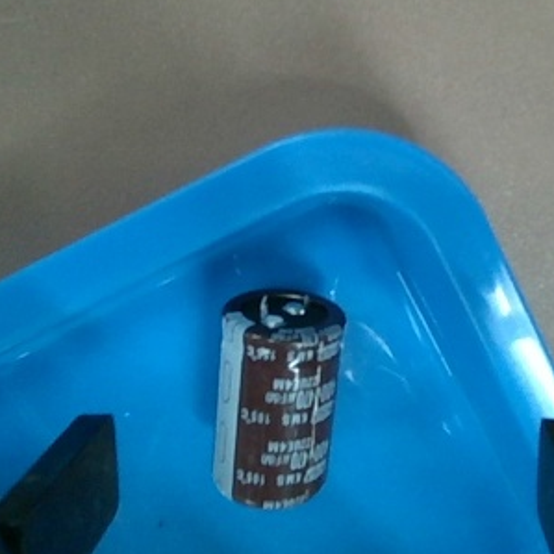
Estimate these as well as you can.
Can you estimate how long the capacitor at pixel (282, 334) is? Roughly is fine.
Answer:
5 cm
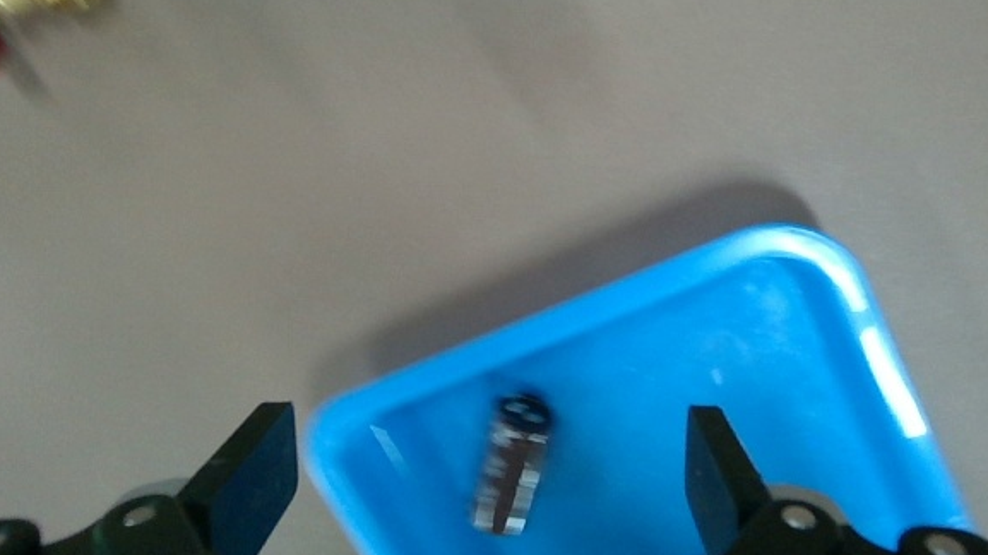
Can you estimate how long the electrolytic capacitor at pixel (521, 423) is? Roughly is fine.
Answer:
7 cm
